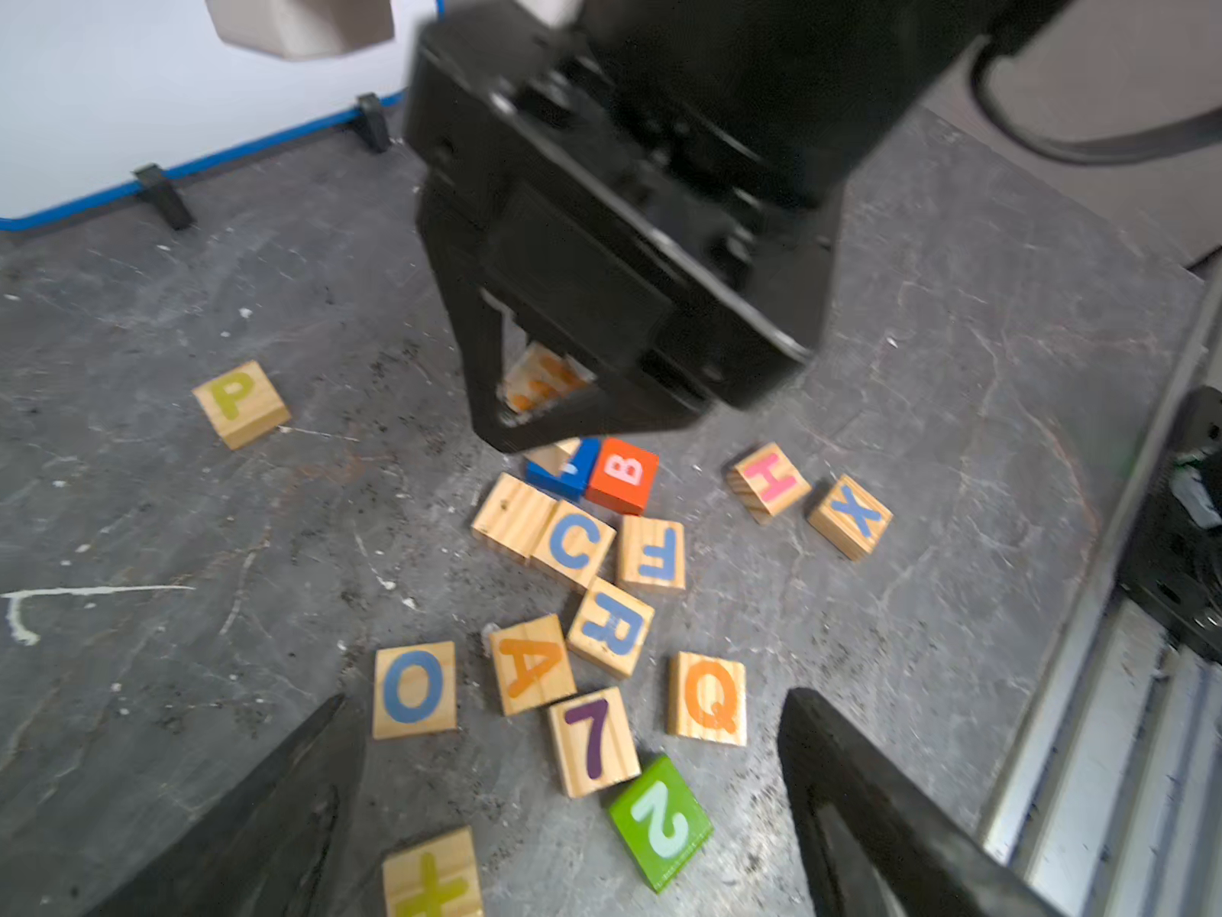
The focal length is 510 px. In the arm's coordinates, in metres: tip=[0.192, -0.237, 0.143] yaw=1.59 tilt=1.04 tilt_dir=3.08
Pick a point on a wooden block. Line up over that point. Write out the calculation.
Wooden block: pixel (245, 409)
Going straight down, the gripper lands at: (530, 759)
Offset right in the picture ≈ -0.141 m
Offset up in the picture ≈ 0.133 m
Picture right, in the arm's axes = (cos(yaw), sin(yaw)) = (cos(1.59), sin(1.59)) = (-0.019, 1.000)
Picture up, in the arm's axes = (-sin(yaw), cos(yaw)) = (-1.000, -0.019)
Move = offset right × picture right + offset up × picture up = -0.141 × (-0.019, 1.000) + 0.133 × (-1.000, -0.019) = (-0.130, -0.144) m
Goal = tip + move = (0.192, -0.237) + (-0.130, -0.144) = (0.062, -0.381) m
Distance to move = √((-0.130)² + (-0.144)²) = 0.194 m
Lined up before the move (within 0.02 m)? 0.194 ≥ 0.02, so no
